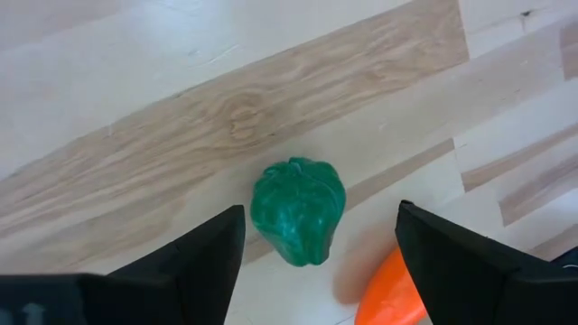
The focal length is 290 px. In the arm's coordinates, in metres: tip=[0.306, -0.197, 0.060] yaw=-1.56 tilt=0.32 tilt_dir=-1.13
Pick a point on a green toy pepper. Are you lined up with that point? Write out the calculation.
Green toy pepper: pixel (298, 204)
Spot straight below the gripper: (296, 195)
Error right in the image: about 0.001 m
Error up in the image: about -0.004 m
Image right, in the arm's axes = (cos(yaw), sin(yaw)) = (cos(-1.56), sin(-1.56)) = (0.011, -1.000)
Image up, in the arm's axes = (-sin(yaw), cos(yaw)) = (1.000, 0.011)
Move = error right * image right + error up * image up = 0.001 * (0.011, -1.000) + (-0.004) * (1.000, 0.011) = (-0.004, -0.001) m
Goal = tip + move = (0.306, -0.197) + (-0.004, -0.001) = (0.302, -0.198) m
Distance to move = sqrt((-0.004)^2 + (-0.001)^2) = 0.004 m
Lined up (within 0.02 m)? 0.004 < 0.02, so yes
